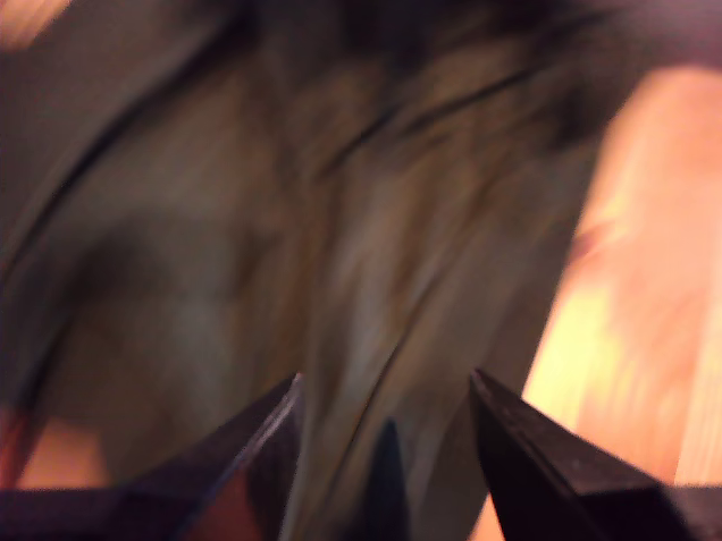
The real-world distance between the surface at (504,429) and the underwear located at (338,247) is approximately 12.1 cm.
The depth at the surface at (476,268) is 21.6 cm.
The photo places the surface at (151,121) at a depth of 20.8 cm.
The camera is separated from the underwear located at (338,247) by 20.9 cm.
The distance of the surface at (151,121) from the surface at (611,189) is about 20.1 cm.
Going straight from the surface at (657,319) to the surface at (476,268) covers 8.6 cm.
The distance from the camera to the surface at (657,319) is 22.4 cm.
